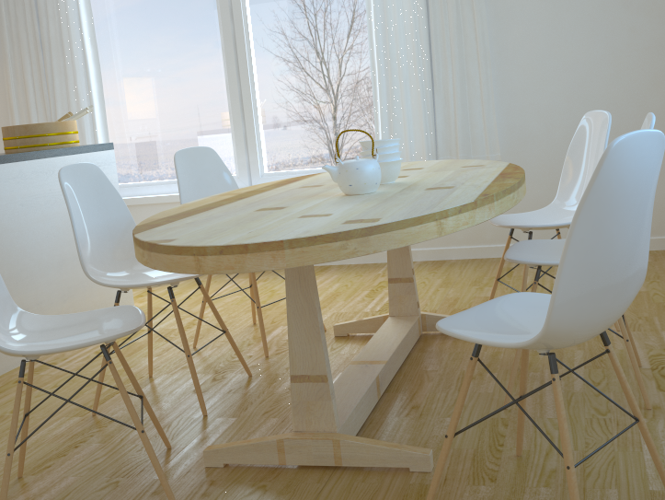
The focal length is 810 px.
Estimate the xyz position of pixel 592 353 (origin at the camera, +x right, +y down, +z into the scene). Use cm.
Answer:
(99, 39, 308)

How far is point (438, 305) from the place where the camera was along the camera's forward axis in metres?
4.05

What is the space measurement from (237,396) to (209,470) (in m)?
0.62

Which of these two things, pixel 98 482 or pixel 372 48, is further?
pixel 372 48

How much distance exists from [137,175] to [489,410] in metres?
3.84

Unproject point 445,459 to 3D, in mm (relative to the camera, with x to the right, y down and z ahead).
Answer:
(273, 501, 1983)

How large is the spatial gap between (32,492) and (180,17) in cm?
382

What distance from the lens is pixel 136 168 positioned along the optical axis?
580 centimetres

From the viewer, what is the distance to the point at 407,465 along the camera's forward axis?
227 cm

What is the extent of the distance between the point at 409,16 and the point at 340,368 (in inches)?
99.6

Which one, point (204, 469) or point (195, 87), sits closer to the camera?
point (204, 469)

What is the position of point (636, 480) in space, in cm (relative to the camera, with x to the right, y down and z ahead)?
(77, 58, 207)

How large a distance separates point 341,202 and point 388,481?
808 millimetres

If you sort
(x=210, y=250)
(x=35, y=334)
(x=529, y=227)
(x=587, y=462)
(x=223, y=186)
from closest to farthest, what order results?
(x=210, y=250)
(x=587, y=462)
(x=35, y=334)
(x=529, y=227)
(x=223, y=186)

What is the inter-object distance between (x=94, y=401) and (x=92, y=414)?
0.05m

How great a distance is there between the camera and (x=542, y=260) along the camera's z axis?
264 cm

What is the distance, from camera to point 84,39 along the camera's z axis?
555 cm

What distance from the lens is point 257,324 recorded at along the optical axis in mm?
4061

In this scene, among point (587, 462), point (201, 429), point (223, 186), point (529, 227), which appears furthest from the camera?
point (223, 186)

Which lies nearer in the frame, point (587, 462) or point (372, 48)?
point (587, 462)

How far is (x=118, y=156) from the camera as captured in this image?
5.83m

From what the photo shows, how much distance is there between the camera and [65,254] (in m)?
4.12

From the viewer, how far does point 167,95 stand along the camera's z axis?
18.5 ft
